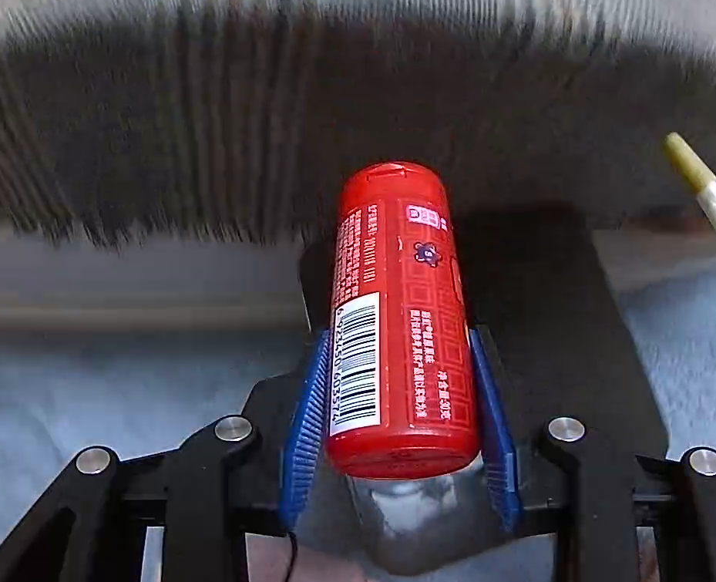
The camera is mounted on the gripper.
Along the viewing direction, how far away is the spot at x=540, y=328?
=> It's 269 millimeters away.
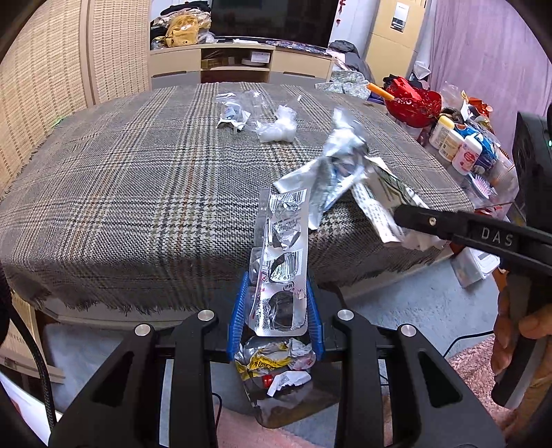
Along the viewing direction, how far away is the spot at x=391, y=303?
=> It's 570 millimeters away.
